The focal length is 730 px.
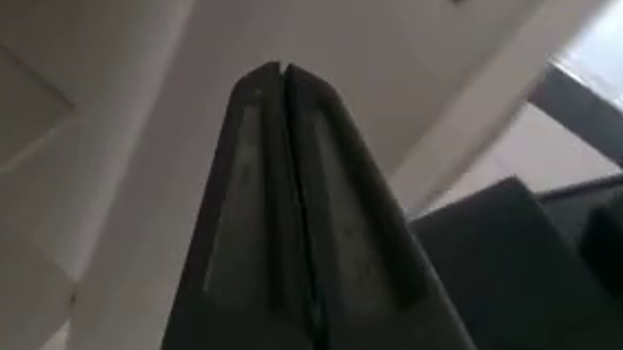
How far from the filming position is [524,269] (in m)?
0.295

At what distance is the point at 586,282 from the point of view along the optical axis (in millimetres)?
294

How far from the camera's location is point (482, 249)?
300 mm

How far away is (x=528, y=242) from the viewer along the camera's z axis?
30.0cm
